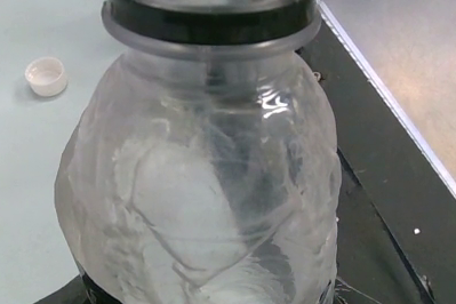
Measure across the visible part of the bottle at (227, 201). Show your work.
Real size: about 5.5 cm
Edge pixels: (55, 201), (336, 201)
Size in the image = 336 - 55 = 281 px
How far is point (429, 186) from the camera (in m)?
0.32
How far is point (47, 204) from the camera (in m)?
0.32
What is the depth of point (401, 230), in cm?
30.6
